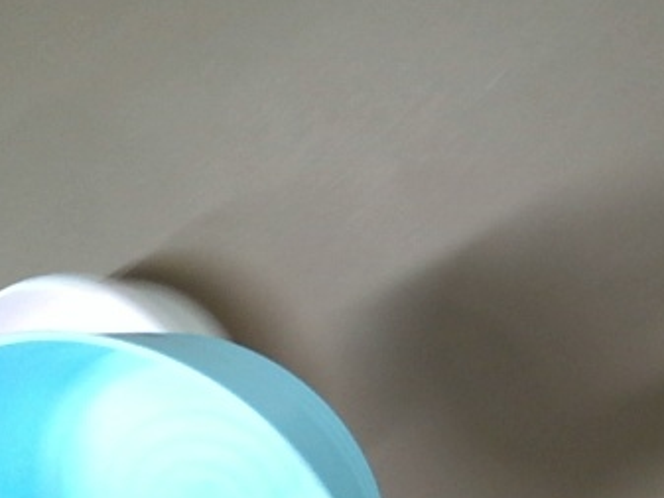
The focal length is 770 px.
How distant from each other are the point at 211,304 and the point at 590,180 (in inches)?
6.46

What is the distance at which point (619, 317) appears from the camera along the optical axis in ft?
0.886

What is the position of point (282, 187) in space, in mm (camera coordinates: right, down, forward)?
(-19, -24, 313)

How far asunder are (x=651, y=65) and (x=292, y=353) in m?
0.177

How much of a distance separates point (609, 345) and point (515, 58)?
11.0 cm

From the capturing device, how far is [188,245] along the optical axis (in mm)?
333

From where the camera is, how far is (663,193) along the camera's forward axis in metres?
0.259

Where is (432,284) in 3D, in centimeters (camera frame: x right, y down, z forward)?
(3.9, 1.4, 29.5)

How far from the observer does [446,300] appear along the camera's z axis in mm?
294

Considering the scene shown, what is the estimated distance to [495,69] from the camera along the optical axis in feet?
0.905

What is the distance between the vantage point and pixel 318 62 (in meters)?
0.300

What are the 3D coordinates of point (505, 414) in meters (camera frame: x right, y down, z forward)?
(0.068, 0.065, 0.291)

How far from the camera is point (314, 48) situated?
300mm

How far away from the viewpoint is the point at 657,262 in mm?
263

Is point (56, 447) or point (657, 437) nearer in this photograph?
point (56, 447)

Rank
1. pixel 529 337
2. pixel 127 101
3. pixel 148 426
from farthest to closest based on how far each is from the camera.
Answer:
pixel 127 101 → pixel 529 337 → pixel 148 426

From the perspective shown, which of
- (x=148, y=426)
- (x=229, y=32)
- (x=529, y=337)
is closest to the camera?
(x=148, y=426)

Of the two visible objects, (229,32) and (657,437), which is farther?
(229,32)

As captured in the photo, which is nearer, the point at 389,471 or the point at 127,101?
the point at 389,471

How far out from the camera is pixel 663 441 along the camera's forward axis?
269mm

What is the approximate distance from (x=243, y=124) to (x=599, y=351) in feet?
0.541

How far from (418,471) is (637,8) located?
19.4 centimetres

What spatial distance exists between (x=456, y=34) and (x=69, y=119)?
0.169m
